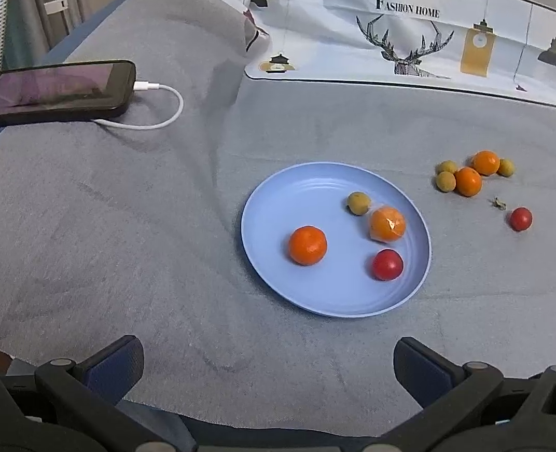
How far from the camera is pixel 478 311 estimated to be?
0.362 m

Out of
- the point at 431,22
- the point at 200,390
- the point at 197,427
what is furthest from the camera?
the point at 431,22

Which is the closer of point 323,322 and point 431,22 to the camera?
point 323,322

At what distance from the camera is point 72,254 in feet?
0.766

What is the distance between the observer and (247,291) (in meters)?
0.353

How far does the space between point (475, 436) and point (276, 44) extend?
27.75 inches

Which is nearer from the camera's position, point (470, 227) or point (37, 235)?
point (37, 235)

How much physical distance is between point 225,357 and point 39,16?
2.792 ft

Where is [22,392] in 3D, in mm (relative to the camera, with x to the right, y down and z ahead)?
(-65, 42, 76)

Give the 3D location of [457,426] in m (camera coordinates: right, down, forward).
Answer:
(0.037, 0.041, 0.065)

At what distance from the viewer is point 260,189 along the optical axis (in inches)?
16.21

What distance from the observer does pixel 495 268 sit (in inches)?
15.66

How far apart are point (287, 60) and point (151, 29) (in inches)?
12.62

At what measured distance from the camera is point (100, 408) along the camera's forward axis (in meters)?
0.069

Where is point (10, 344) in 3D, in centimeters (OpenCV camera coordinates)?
(-16.2, 7.0, 18.5)

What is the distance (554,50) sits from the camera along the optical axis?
569mm

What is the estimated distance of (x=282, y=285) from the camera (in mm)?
361

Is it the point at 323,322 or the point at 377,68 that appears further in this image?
the point at 377,68

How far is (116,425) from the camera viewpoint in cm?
6.4

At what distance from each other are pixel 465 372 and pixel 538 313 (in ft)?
1.205

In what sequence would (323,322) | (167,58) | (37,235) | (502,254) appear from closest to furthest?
(37,235), (323,322), (167,58), (502,254)

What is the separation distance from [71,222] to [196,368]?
0.137 meters

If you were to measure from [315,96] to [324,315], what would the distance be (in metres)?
0.362
